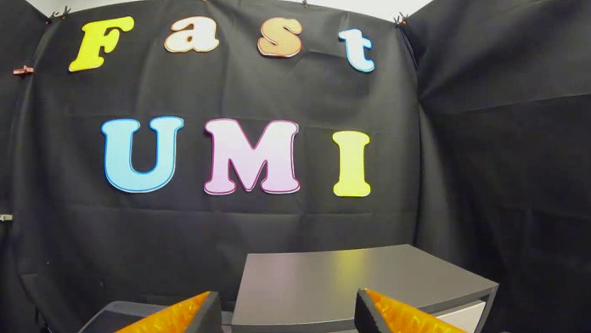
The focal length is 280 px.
Between pixel [370, 167] and the black booth wall located at [250, 234], the object deeper in the scene is pixel [370, 167].
The range from the camera to pixel [81, 41] is 88.1 centimetres.
Of pixel [510, 228] and pixel [309, 221], the shallower in depth is pixel [510, 228].
The depth of pixel [391, 32] exceeds that of pixel [436, 185] by 19.6 centimetres.
The distance between the lens and pixel [135, 155] is 89.2 centimetres.
